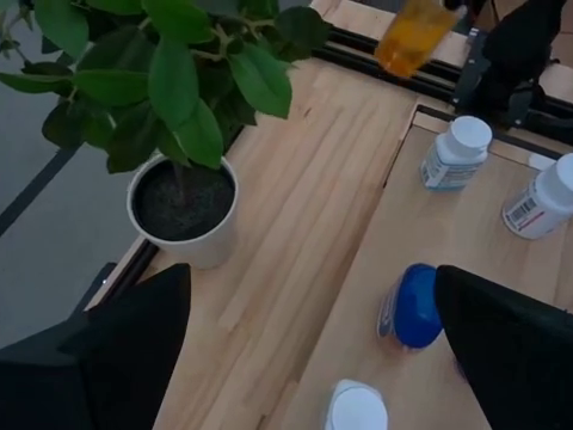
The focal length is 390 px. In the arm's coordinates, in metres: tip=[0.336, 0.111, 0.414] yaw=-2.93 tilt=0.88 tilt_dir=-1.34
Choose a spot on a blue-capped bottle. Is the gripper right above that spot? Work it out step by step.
Blue-capped bottle: pixel (408, 327)
Spot straight below the gripper: (303, 395)
Gap right in the image ≈ 0.080 m
Gap up in the image ≈ 0.039 m
Image right, in the arm's axes = (cos(yaw), sin(yaw)) = (cos(-2.93), sin(-2.93)) = (-0.978, -0.210)
Image up, in the arm's axes = (-sin(yaw), cos(yaw)) = (0.210, -0.978)
Move = gap right × image right + gap up × image up = 0.080 × (-0.978, -0.210) + 0.039 × (0.210, -0.978) = (-0.070, -0.055) m
Target = tip + move = (0.336, 0.111) + (-0.070, -0.055) = (0.266, 0.056) m
Length of the move = √((-0.070)² + (-0.055)²) = 0.089 m
Lined up (within 0.02 m)? 0.089 ≥ 0.02, so no
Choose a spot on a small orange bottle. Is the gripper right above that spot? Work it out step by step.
Small orange bottle: pixel (424, 22)
Spot straight below the gripper: (303, 395)
Gap right in the image ≈ 0.097 m
Gap up in the image ≈ 0.245 m
Image right, in the arm's axes = (cos(yaw), sin(yaw)) = (cos(-2.93), sin(-2.93)) = (-0.978, -0.210)
Image up, in the arm's axes = (-sin(yaw), cos(yaw)) = (0.210, -0.978)
Move = gap right × image right + gap up × image up = 0.097 × (-0.978, -0.210) + 0.245 × (0.210, -0.978) = (-0.043, -0.260) m
Target = tip + move = (0.336, 0.111) + (-0.043, -0.260) = (0.293, -0.149) m
Length of the move = √((-0.043)² + (-0.260)²) = 0.264 m
Lined up (within 0.02 m)? 0.264 ≥ 0.02, so no
